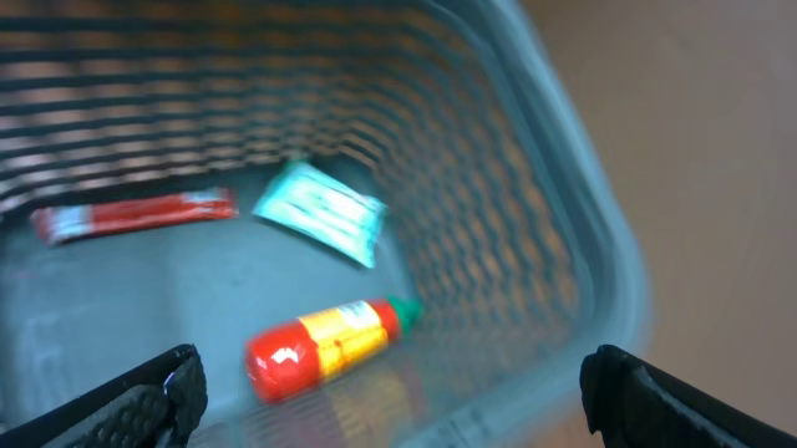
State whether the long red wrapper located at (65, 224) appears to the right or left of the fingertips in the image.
Left
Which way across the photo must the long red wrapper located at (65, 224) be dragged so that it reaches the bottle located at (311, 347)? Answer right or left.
Right
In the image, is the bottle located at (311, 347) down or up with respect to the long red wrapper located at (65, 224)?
Down
